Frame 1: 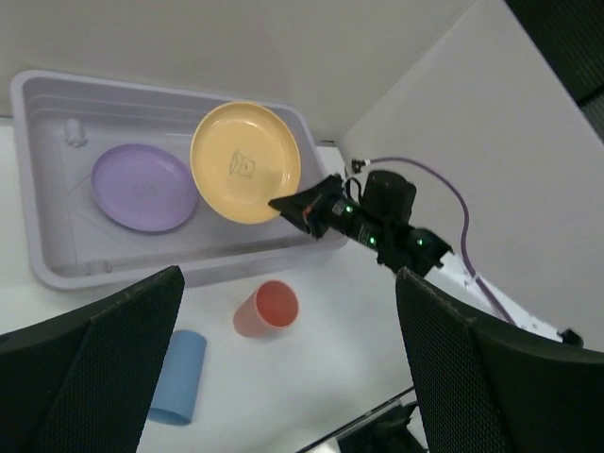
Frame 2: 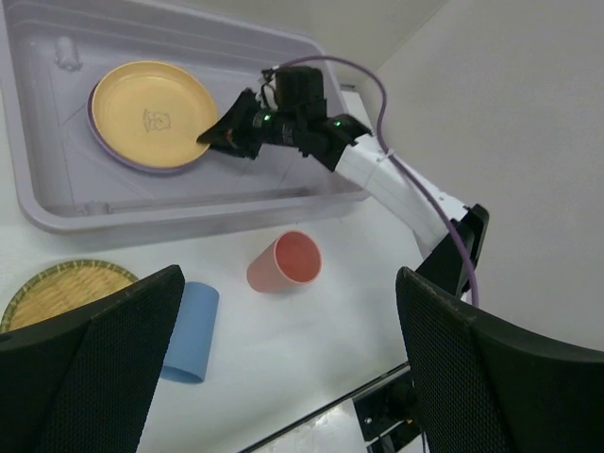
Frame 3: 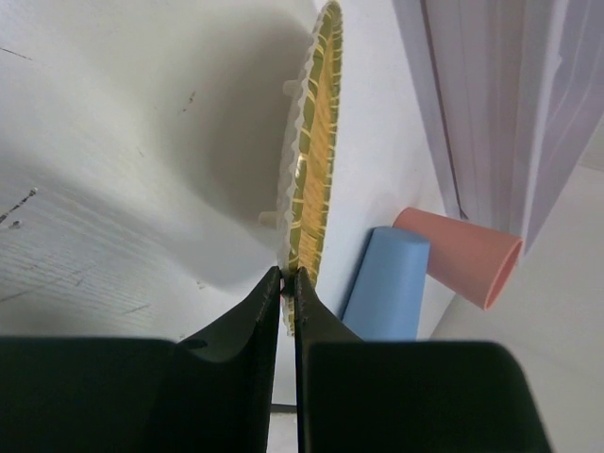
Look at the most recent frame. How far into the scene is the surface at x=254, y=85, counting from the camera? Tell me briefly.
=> Relative to the camera, the surface at x=254, y=85 sits at a depth of 21.8cm.
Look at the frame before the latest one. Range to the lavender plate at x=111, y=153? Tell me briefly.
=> The lavender plate at x=111, y=153 lies at roughly 57.6cm from the camera.
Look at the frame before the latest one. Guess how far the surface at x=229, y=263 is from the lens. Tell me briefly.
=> The surface at x=229, y=263 is at a depth of 65.1cm.
